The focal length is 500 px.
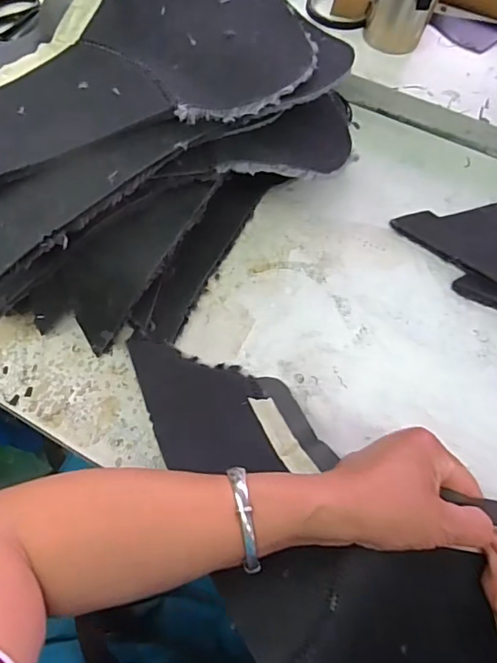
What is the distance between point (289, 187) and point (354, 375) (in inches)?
8.62

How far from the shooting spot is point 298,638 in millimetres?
327

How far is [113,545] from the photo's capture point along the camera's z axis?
28.8 cm

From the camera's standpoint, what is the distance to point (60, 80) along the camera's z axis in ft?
1.226

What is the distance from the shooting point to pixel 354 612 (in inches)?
13.36

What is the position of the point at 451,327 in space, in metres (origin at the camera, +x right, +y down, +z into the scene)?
(0.198, -0.008, 0.532)

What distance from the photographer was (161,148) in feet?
1.277

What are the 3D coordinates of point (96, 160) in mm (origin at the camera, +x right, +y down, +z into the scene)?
(-120, -135, 369)

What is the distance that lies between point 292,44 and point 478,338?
331mm

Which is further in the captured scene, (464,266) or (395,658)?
(464,266)

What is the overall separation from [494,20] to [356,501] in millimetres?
692

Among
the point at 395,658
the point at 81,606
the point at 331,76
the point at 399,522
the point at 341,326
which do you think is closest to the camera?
the point at 81,606

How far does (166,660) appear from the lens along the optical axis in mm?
440

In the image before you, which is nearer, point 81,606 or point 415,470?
point 81,606

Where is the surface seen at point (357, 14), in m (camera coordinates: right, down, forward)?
(0.137, -0.407, 0.628)

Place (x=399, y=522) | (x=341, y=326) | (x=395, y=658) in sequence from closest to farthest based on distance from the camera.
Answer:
(x=399, y=522) < (x=395, y=658) < (x=341, y=326)

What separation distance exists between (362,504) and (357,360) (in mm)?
209

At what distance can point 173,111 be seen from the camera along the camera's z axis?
1.253ft

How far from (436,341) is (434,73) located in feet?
1.159

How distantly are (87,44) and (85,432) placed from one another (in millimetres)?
333

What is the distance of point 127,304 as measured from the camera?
440 millimetres

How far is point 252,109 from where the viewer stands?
40.6 centimetres

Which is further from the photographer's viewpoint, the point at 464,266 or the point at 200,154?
the point at 464,266
